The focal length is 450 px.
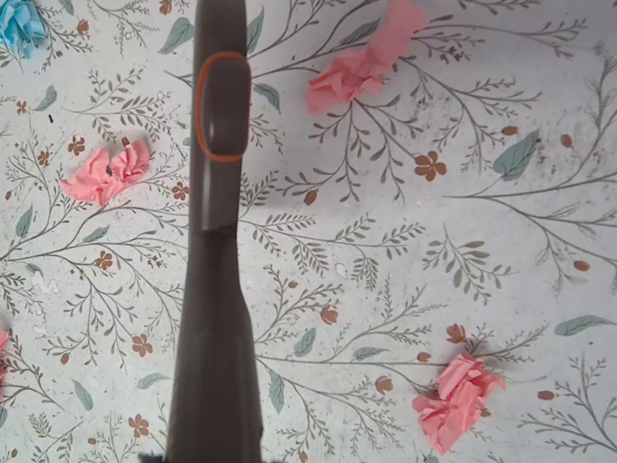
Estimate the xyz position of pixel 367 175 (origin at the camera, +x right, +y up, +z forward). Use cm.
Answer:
(3.7, 3.6, 32.4)

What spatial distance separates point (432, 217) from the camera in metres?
0.32

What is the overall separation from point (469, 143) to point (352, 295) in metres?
0.12

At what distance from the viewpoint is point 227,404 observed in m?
0.09

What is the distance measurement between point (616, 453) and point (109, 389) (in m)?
0.35

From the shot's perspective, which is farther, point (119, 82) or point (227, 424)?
point (119, 82)

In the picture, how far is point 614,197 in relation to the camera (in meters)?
0.31

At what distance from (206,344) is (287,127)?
0.25 meters

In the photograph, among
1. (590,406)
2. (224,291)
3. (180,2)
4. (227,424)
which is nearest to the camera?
(227,424)

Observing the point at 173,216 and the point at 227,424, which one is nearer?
the point at 227,424

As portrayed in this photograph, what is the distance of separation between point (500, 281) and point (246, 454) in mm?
265

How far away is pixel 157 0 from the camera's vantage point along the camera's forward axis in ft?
1.12

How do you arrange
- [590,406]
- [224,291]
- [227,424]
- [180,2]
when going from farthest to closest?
[180,2] > [590,406] > [224,291] > [227,424]

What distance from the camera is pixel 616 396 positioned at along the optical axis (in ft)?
1.01

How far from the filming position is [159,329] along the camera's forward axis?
0.34 meters

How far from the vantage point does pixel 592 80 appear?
12.16 inches

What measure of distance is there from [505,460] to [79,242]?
0.34 m

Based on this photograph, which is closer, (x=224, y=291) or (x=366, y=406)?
(x=224, y=291)

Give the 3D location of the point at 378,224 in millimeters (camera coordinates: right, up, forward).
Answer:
(44, 4, 324)

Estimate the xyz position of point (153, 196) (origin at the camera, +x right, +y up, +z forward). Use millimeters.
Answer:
(-127, 27, 344)

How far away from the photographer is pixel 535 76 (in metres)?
0.31

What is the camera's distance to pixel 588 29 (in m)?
0.31

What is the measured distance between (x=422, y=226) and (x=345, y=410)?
5.19 inches
